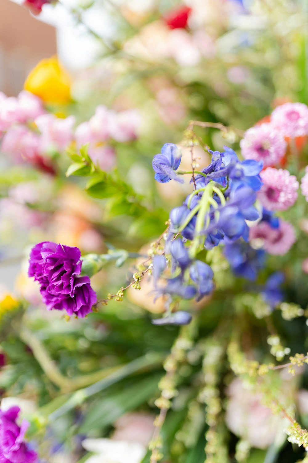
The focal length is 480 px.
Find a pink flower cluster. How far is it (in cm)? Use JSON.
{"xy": [107, 133], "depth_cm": 48.7}
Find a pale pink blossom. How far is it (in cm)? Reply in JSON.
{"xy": [250, 416], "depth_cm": 44.5}
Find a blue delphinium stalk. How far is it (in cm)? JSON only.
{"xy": [208, 225], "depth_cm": 27.7}
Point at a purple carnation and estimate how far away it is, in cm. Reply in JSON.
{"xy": [61, 278], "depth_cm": 29.9}
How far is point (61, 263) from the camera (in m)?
0.303
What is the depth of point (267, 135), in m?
0.355
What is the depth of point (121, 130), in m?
0.509
